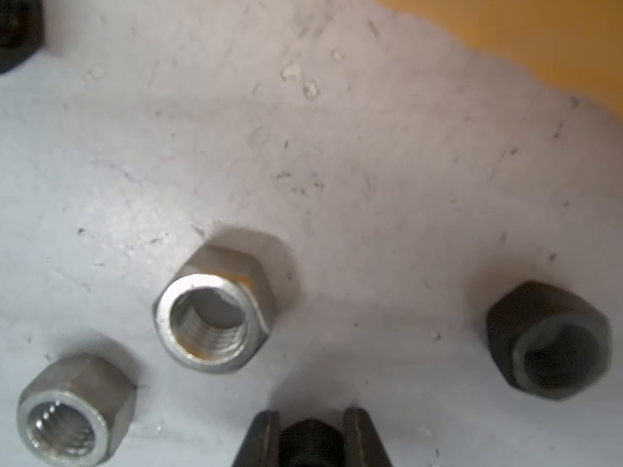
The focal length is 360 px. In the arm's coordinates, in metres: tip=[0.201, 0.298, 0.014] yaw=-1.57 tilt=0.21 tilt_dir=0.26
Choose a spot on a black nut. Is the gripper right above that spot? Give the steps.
Black nut: pixel (540, 326)
Spot straight below the gripper: (314, 430)
Gap right in the image ≈ 0.046 m
Gap up in the image ≈ 0.038 m
Image right, in the arm's axes = (cos(yaw), sin(yaw)) = (cos(-1.57), sin(-1.57)) = (0.001, -1.000)
Image up, in the arm's axes = (-sin(yaw), cos(yaw)) = (1.000, 0.001)
Move = gap right × image right + gap up × image up = 0.046 × (0.001, -1.000) + 0.038 × (1.000, 0.001) = (0.038, -0.046) m
New position = tip + move = (0.201, 0.298) + (0.038, -0.046) = (0.239, 0.252) m
Length of the move = √(0.038² + (-0.046)²) = 0.060 m
Lined up (within 0.02 m)? 0.060 ≥ 0.02, so no
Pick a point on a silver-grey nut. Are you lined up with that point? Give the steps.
Silver-grey nut: pixel (74, 410)
Spot straight below the gripper: (314, 430)
Gap right in the image ≈ -0.062 m
Gap up in the image ≈ 0.006 m
Image right, in the arm's axes = (cos(yaw), sin(yaw)) = (cos(-1.57), sin(-1.57)) = (0.001, -1.000)
Image up, in the arm's axes = (-sin(yaw), cos(yaw)) = (1.000, 0.001)
Move = gap right × image right + gap up × image up = -0.062 × (0.001, -1.000) + 0.006 × (1.000, 0.001) = (0.006, 0.062) m
New position = tip + move = (0.201, 0.298) + (0.006, 0.062) = (0.207, 0.360) m
Length of the move = √(0.006² + 0.062²) = 0.062 m
Lined up (within 0.02 m)? 0.062 ≥ 0.02, so no
